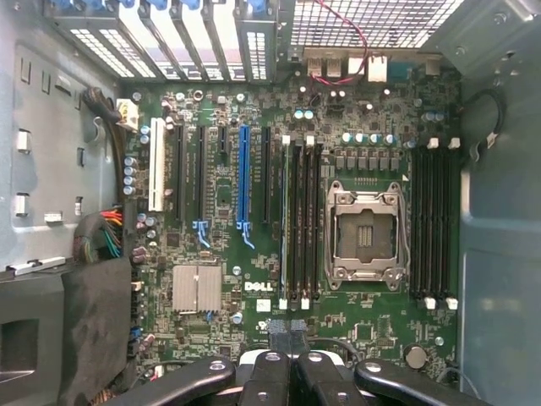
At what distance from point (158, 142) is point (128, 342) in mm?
187

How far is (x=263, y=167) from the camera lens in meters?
0.316

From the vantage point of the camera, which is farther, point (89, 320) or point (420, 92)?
point (420, 92)

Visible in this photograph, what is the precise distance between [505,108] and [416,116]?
2.99 inches

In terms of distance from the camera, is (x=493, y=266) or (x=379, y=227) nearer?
(x=493, y=266)

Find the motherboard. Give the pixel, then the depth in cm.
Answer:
(356, 330), 31.7 cm

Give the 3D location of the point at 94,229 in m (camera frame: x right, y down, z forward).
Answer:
(-0.136, 0.018, 0.255)

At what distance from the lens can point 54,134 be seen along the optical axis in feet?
0.748

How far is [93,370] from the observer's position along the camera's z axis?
234 mm

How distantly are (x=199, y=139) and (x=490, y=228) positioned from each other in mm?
267

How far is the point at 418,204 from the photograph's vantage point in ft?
1.041

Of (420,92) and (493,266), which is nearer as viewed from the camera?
(493,266)

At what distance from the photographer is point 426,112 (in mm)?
320

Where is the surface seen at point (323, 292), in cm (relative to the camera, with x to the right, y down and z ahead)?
(5.1, 8.1, 31.7)

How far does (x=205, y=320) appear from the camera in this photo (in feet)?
1.040

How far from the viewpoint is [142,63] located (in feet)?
0.914

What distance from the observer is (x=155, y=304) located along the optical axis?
317 millimetres

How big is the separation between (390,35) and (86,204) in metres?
0.280
